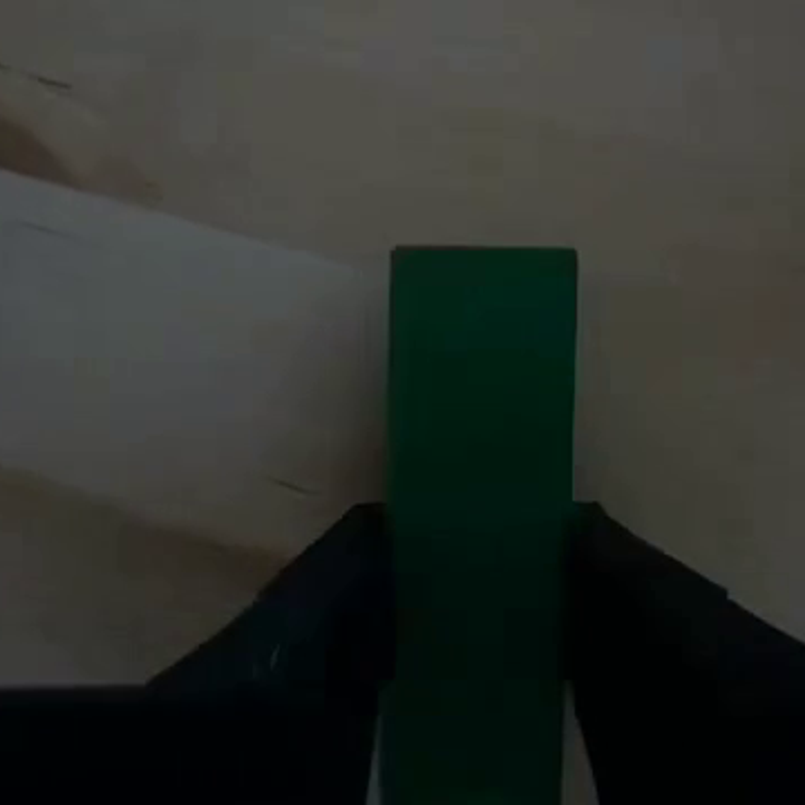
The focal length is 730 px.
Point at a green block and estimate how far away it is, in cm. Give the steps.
Pixel: (481, 300)
Edge pixels: (390, 524), (564, 528)
Size in pixels = sqrt((564 - 390)^2 + (528 - 524)^2) = 174 px
True size ≈ 2.2 cm
Distance = focal length * true size / size in pixels = 730 * 2.2 / 174 = 9.2 cm
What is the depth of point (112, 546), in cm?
9.8
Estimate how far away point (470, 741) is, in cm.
9.4
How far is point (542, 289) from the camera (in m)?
0.089
